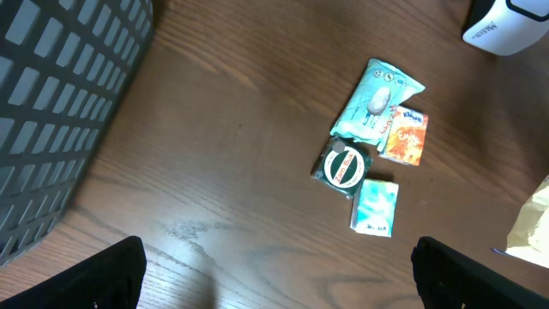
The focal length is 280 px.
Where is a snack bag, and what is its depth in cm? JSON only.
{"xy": [403, 150], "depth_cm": 38.1}
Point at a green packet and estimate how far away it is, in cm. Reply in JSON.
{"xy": [341, 166], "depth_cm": 37.8}
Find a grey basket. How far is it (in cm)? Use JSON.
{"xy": [75, 42], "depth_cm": 21.3}
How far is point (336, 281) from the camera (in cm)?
40.0
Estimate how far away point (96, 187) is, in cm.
36.5
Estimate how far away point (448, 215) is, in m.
0.421
